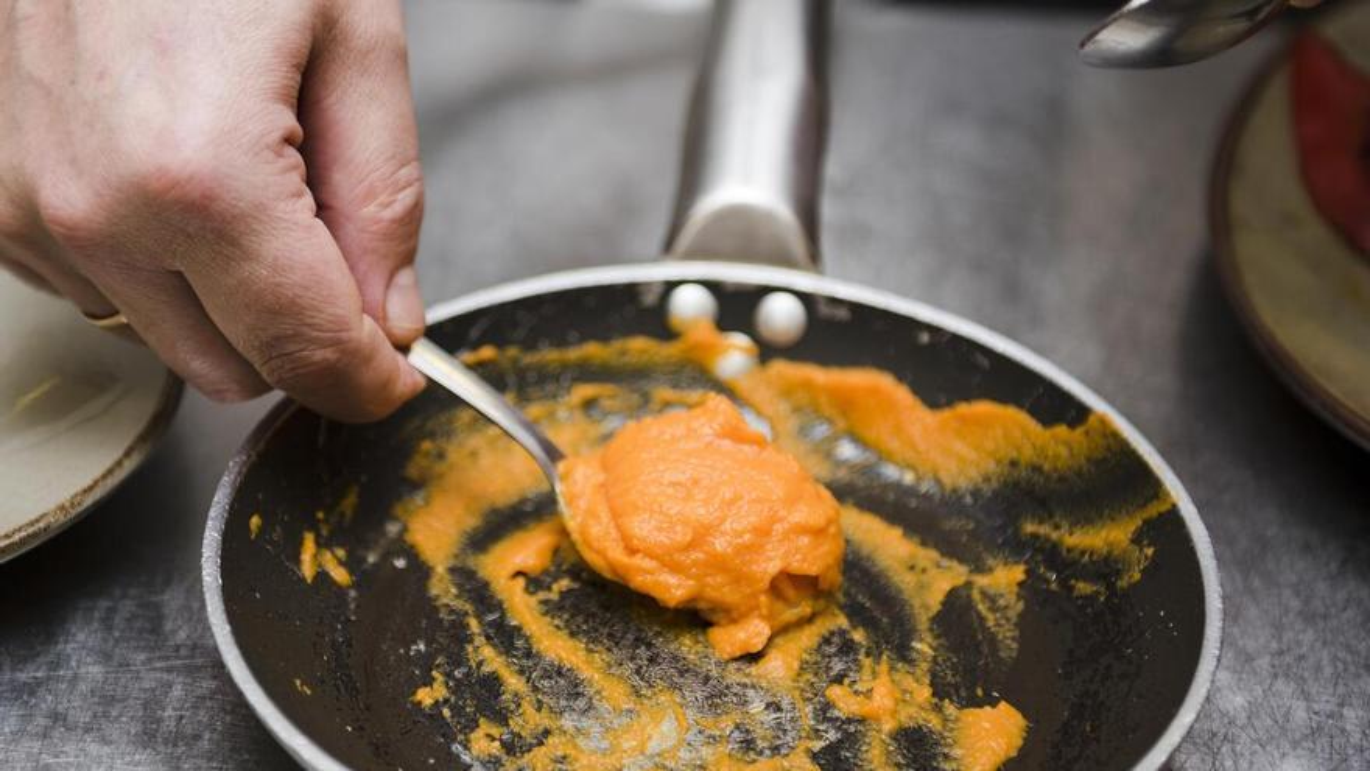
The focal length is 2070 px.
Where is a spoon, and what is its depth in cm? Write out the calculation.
Position in the image: (488, 405)
Edge pixels: (416, 341), (561, 485)
Span in the image = sqrt((561 - 416)**2 + (485 - 341)**2) = 204 px
Actual span ~ 4.1 cm
Depth = focal length * actual span / span in the image = 2070 * 4.1 / 204 = 41.6 cm
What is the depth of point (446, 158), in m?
0.575
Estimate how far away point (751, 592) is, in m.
0.405
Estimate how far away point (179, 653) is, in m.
0.406
